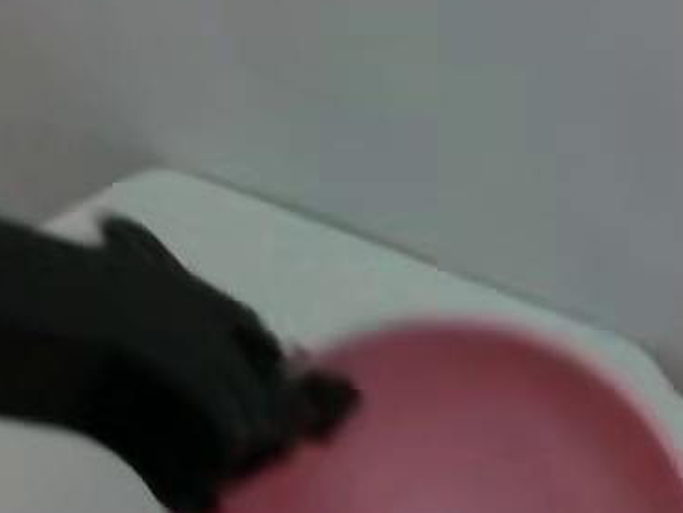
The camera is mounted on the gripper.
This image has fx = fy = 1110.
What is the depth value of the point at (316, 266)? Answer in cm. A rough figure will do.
about 62 cm
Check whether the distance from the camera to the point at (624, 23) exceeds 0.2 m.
yes
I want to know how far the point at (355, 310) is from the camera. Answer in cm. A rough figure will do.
about 58 cm
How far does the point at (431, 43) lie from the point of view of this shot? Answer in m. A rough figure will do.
about 0.50 m
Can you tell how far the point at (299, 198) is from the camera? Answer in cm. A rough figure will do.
about 65 cm
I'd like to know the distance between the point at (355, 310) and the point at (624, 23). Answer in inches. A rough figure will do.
about 9 in
